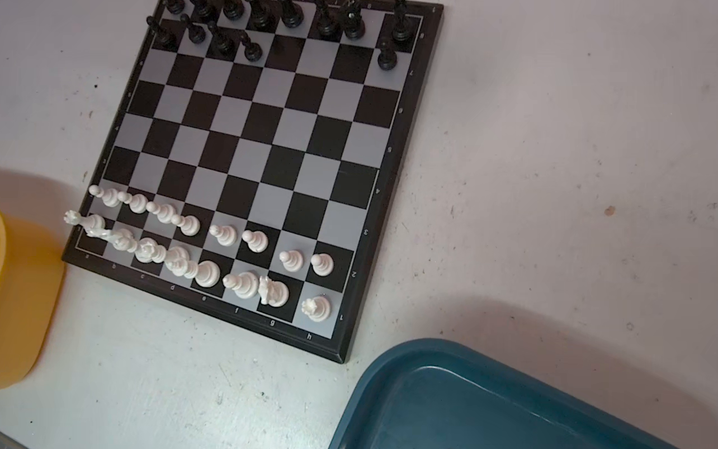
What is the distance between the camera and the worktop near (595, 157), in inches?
It's roughly 11.3 inches from the lens.
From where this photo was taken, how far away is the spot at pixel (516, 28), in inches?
The spot at pixel (516, 28) sits about 12.9 inches away.
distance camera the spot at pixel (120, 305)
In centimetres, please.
Its depth is about 33.7 centimetres.
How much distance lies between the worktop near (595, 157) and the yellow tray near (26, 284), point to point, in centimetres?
It comes to 47.1 centimetres.
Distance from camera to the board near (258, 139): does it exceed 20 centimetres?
yes
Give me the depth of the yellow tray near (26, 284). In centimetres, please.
I'd estimate 31.5 centimetres.
